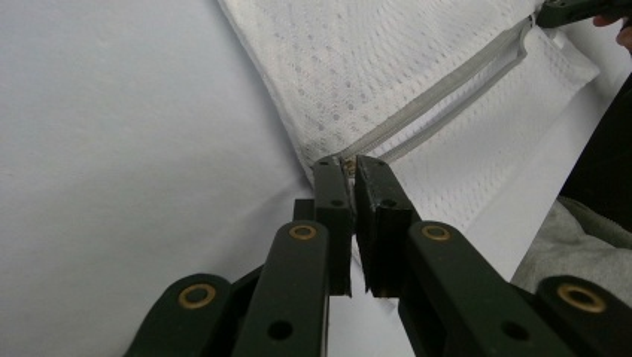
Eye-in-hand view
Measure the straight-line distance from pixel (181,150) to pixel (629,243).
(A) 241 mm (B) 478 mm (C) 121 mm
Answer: (B) 478 mm
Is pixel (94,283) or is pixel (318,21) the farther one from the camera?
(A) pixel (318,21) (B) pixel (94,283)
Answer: (A) pixel (318,21)
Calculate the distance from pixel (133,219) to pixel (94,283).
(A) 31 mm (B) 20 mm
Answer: (B) 20 mm
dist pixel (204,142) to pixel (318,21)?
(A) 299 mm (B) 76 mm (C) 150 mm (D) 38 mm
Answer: (B) 76 mm
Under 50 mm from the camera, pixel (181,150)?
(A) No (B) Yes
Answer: (A) No
